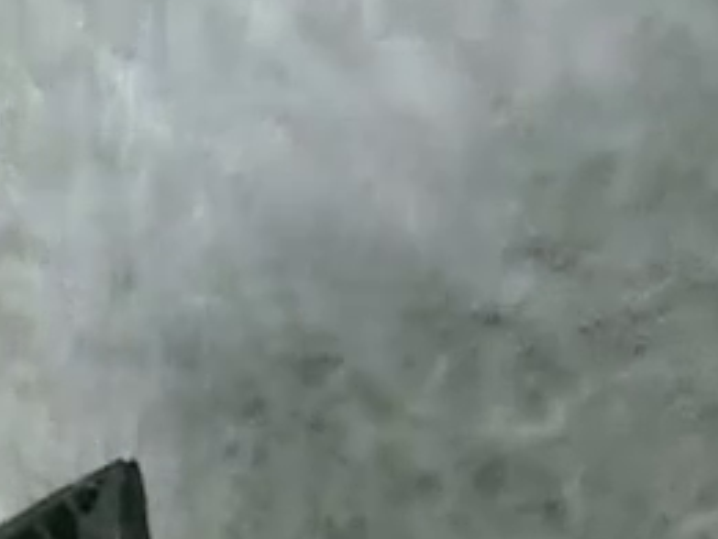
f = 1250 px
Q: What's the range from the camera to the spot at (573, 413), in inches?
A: The camera is 6.0 inches from the spot at (573, 413).
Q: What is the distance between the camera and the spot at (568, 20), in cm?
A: The camera is 15.2 centimetres from the spot at (568, 20).
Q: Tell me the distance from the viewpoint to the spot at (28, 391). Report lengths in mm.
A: 141 millimetres or so.
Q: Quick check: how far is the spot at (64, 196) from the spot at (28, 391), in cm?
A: About 2.3 centimetres.
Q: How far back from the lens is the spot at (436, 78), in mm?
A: Roughly 149 millimetres from the viewpoint.
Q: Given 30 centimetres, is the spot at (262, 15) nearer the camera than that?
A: yes
